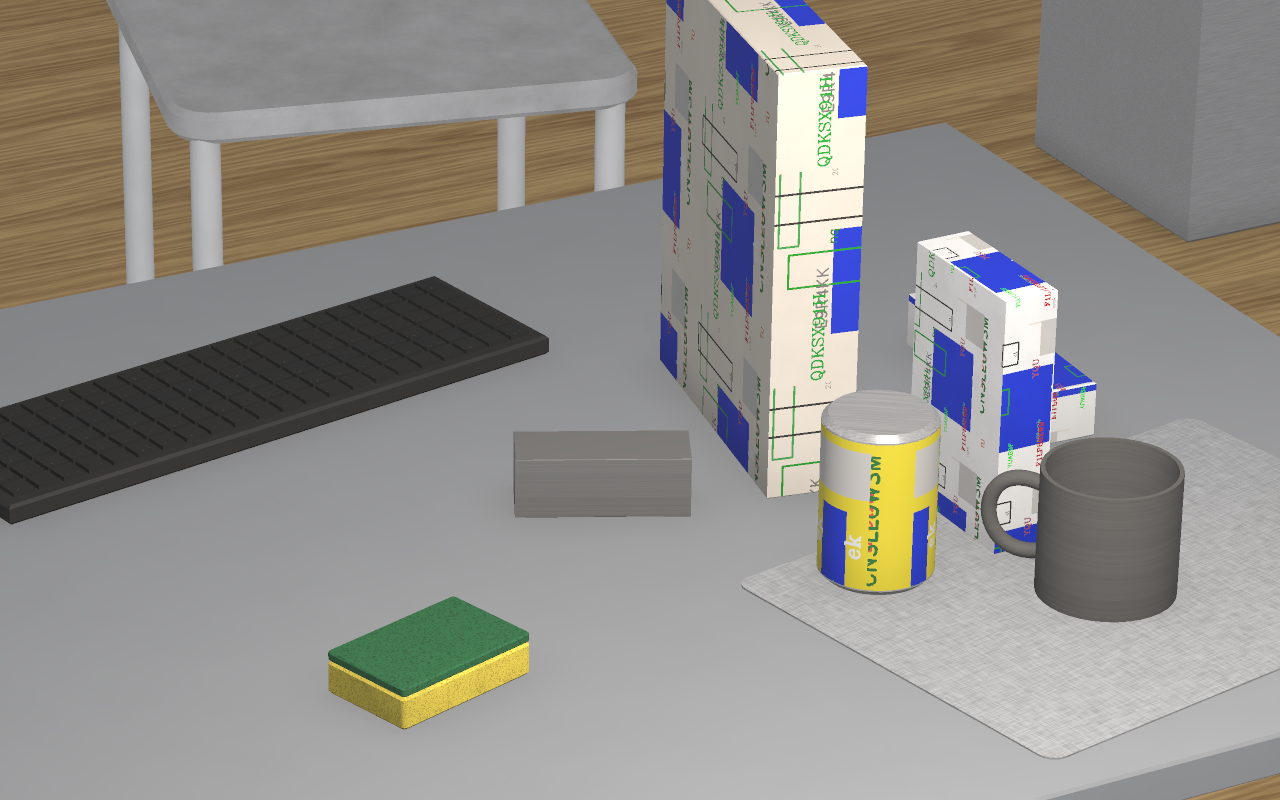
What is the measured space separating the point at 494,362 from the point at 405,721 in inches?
19.91

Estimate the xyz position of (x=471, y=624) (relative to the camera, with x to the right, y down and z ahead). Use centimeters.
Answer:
(-10.1, 13.5, 306.2)

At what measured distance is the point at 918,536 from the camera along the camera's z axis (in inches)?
124.06

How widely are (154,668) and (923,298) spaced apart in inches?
21.60

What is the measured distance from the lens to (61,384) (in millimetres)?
3428

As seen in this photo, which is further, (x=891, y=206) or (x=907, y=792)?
(x=891, y=206)

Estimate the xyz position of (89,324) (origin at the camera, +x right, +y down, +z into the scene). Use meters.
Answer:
(-0.380, -0.052, 3.516)

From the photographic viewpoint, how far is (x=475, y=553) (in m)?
3.209

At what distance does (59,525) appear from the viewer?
127.43 inches

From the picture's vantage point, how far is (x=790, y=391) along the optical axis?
3.257 meters

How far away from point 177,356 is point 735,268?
40.2 cm

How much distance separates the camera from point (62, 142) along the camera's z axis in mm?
5729

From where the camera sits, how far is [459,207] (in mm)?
5576

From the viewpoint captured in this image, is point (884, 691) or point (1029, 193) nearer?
point (884, 691)

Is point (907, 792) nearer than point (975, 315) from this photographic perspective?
Yes

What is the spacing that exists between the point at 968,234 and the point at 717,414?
235 mm

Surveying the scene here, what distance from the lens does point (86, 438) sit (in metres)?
3.313
